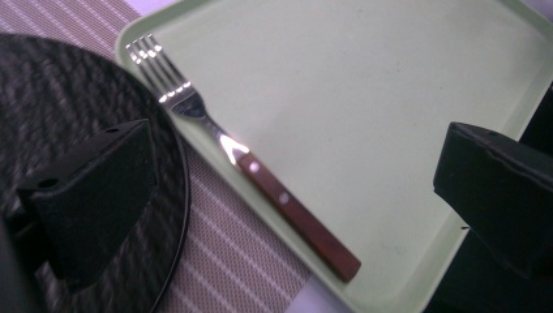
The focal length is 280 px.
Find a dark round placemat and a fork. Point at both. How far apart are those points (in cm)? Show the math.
Dark round placemat: pixel (69, 94), depth: about 17.2 cm
Fork: pixel (179, 98), depth: about 19.8 cm
Offset across the image: about 5.9 cm
Depth offset = 19.8 - 17.2 = 2.6 cm
Straight-line distance = sqrt(offset across the image^2 + depth offset^2) = sqrt(5.9^2 + 2.6^2) = 6.4 cm
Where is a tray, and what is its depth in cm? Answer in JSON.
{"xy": [337, 81], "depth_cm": 23.2}
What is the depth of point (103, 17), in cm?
21.7
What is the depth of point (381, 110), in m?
0.230
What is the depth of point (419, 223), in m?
0.197
